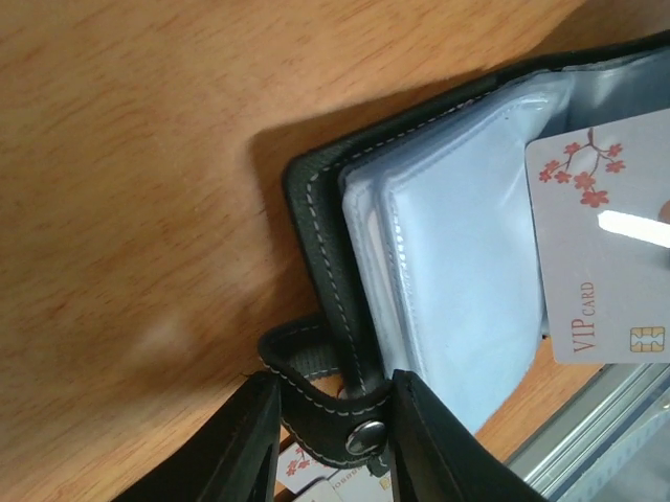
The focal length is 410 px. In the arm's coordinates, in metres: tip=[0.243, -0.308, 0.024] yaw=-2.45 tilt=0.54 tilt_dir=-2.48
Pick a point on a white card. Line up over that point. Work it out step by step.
White card: pixel (599, 180)
Going straight down, the gripper lands at: (334, 393)
Offset right in the picture ≈ 0.073 m
Offset up in the picture ≈ 0.042 m
Picture right, in the arm's axes = (cos(yaw), sin(yaw)) = (cos(-2.45), sin(-2.45)) = (-0.770, -0.638)
Picture up, in the arm's axes = (-sin(yaw), cos(yaw)) = (0.638, -0.770)
Move = offset right * picture right + offset up * picture up = 0.073 * (-0.770, -0.638) + 0.042 * (0.638, -0.770) = (-0.029, -0.079) m
New position = tip + move = (0.243, -0.308) + (-0.029, -0.079) = (0.214, -0.387) m
Length of the move = sqrt((-0.029)^2 + (-0.079)^2) = 0.084 m
Lined up before the move (within 0.02 m)? 0.084 >= 0.02, so no
